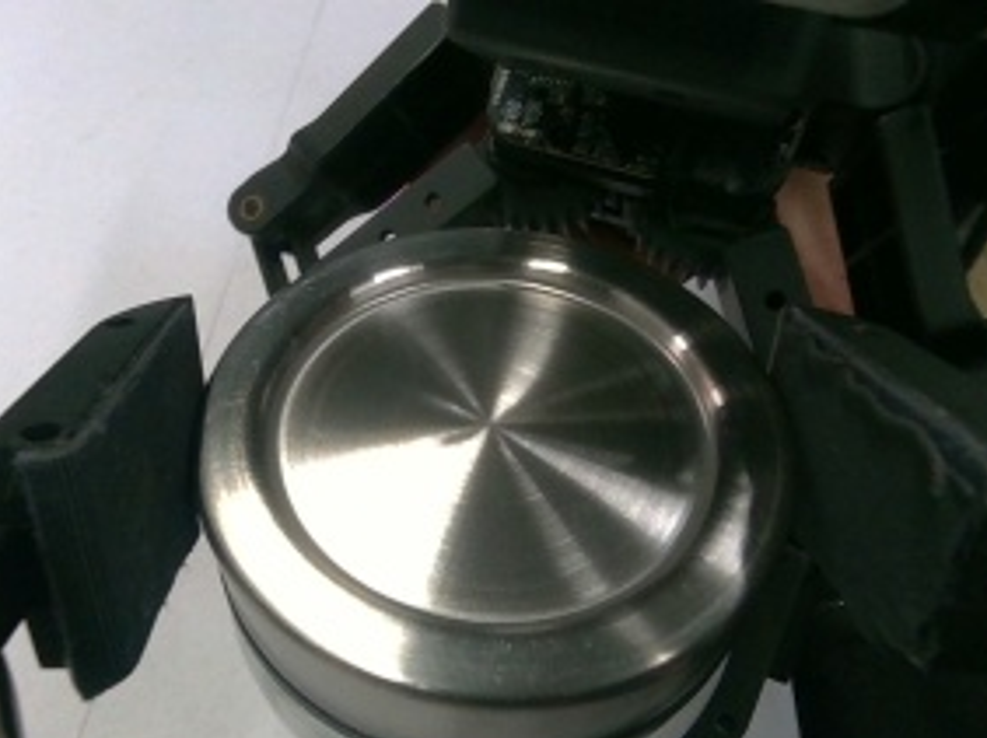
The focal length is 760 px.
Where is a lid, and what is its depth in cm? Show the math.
Pixel: (495, 463)
Endpoints: (204, 498), (782, 498)
Size in pixels = 782 - 204 = 578 px
Real size ≈ 6.4 cm
Depth = focal length × real size / size in pixels = 760 × 6.4 / 578 = 8.4 cm
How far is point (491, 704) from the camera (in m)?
0.070
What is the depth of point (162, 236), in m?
0.309
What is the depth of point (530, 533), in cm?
8.1
